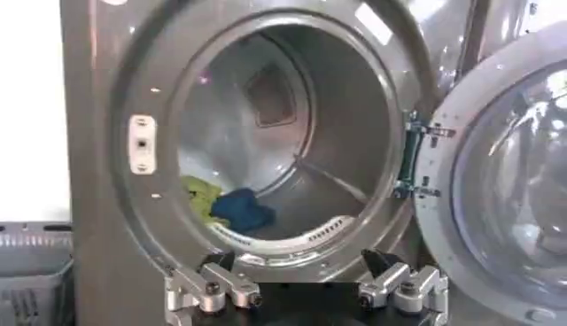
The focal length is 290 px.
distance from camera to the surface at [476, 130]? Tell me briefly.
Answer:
I'd estimate 17.7 centimetres.
